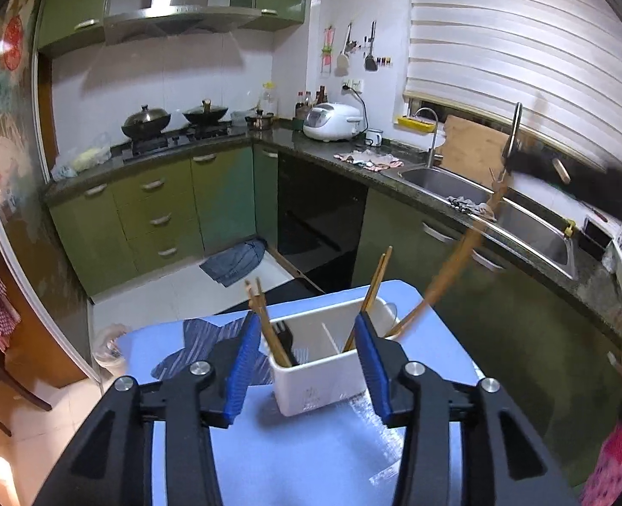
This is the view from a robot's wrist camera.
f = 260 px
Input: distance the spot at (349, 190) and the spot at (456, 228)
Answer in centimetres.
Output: 45.9
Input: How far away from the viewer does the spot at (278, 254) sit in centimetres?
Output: 172.5
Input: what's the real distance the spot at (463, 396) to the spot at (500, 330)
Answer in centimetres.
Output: 84.2
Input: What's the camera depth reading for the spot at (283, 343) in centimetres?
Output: 27.8
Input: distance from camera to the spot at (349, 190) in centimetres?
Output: 101.9
